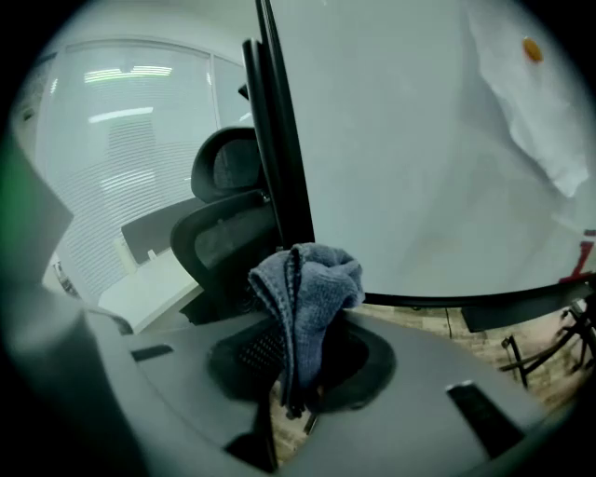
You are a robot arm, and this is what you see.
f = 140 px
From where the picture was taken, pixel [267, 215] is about 38.2 centimetres away.
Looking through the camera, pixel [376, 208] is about 11.7 centimetres away.
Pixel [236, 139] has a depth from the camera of 23.4 centimetres.
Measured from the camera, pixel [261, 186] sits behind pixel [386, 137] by 26.4 centimetres.
